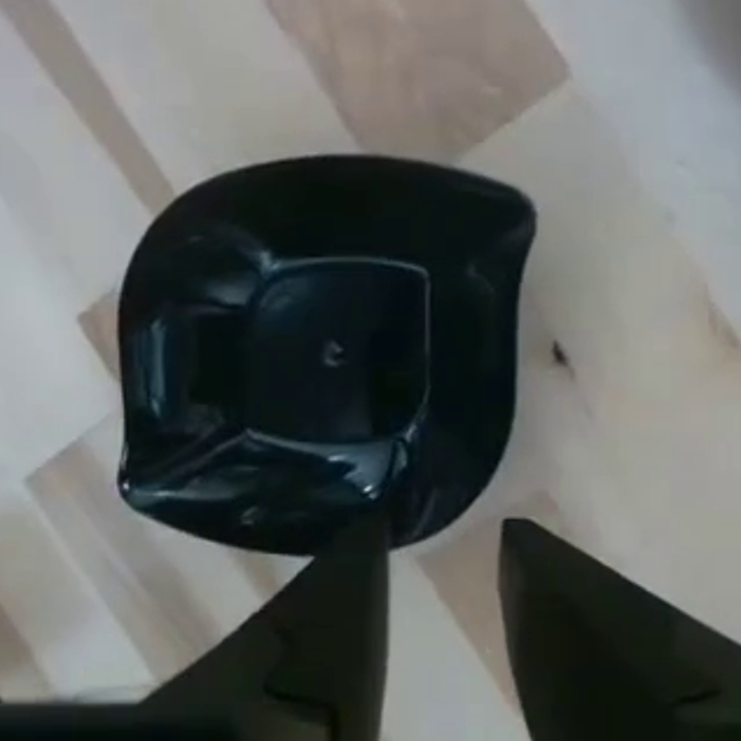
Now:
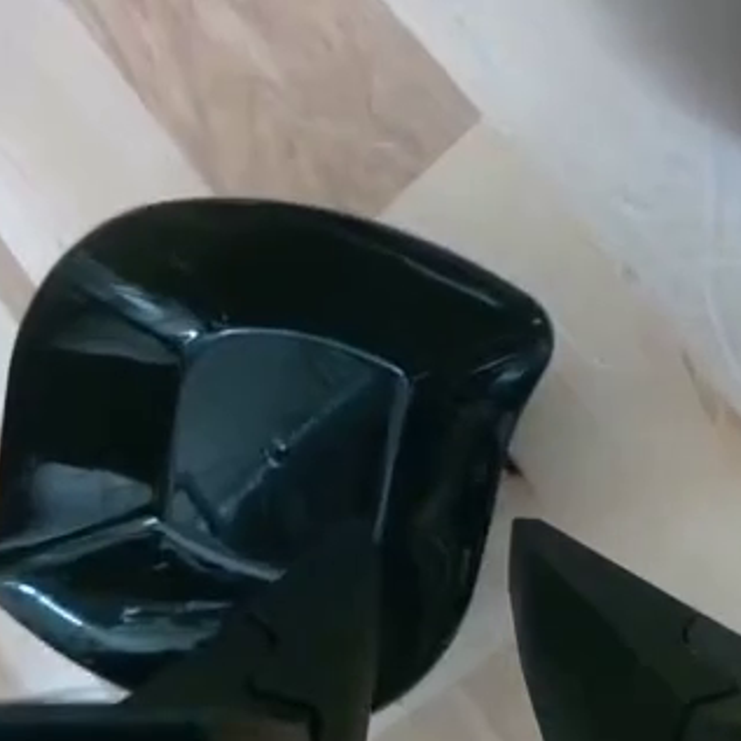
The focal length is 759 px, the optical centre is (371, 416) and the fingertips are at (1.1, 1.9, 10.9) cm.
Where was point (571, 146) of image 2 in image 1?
[638, 111]
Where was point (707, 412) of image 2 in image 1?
[712, 330]
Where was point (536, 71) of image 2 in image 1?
[619, 47]
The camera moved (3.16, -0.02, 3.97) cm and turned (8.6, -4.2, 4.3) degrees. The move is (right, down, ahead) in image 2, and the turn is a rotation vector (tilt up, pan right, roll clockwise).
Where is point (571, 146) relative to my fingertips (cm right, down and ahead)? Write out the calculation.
Match in image 1: (638, 111)
Lens distortion: small
Without the rotation = (638, 111) rotated by (-8.6, 4.2, -4.3) degrees = (668, 210)
Parallax in x = 668 - 571 = 97 px
Pixels from centre = 668 - 371 = 297 px
Depth = (focal length · move right - pixels from centre · move ahead) / parallax = (759 · 3.16 - 297 · 3.97) / 97 = (2398.44 - 1179.09) / 97 = 1219.35 / 97 = 12.6 cm
Right of the camera = (x - centre x) · depth / focal length = (571 - 371) · 12.6 / 759 = 3.3 cm
Down from the camera = (y - centre y) · depth / focal length = (146 - 416) · 12.6 / 759 = -4.5 cm
Offset = (right, down, depth) - fingertips = (3.3, -4.5, 12.6) - (1.1, 1.9, 10.9) = (2.2, -6.4, 1.7) cm
Between the fingers? no
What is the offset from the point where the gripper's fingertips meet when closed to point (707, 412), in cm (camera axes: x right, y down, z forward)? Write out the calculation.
Match in image 1: (712, 330)
Lens distortion: small
Without the rotation = (712, 330) rotated by (-8.6, 4.2, -4.3) degrees = (775, 415)
Parallax in x = 775 - 707 = 68 px
Pixels from centre = 775 - 371 = 404 px
Depth = (focal length · move right - pixels from centre · move ahead) / parallax = (759 · 3.16 - 404 · 3.97) / 68 = (2398.44 - 1603.88) / 68 = 794.56 / 68 = 11.7 cm
Right of the camera = (x - centre x) · depth / focal length = (707 - 371) · 11.7 / 759 = 5.2 cm
Down from the camera = (y - centre y) · depth / focal length = (412 - 416) · 11.7 / 759 = -0.1 cm
Offset = (right, down, depth) - fingertips = (5.2, -0.1, 11.7) - (1.1, 1.9, 10.9) = (4.1, -2.0, 0.8) cm
Between the fingers? no
